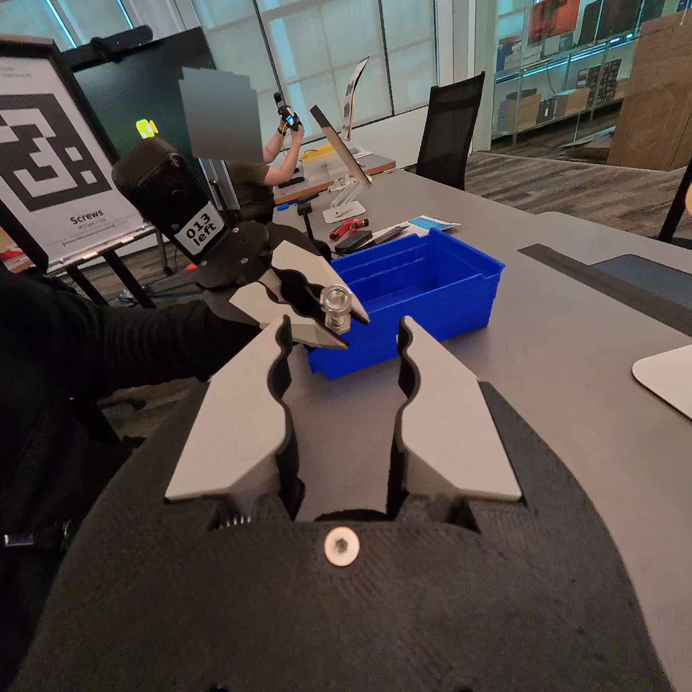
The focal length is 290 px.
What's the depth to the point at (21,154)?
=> 47.2 centimeters
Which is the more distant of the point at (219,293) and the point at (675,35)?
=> the point at (675,35)
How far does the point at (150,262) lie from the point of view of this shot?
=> 408.7 centimeters
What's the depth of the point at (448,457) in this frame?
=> 6.9 centimeters
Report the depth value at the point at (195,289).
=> 292.9 centimeters
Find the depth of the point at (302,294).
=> 24.7 centimeters
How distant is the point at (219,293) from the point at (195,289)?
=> 309.5 centimeters
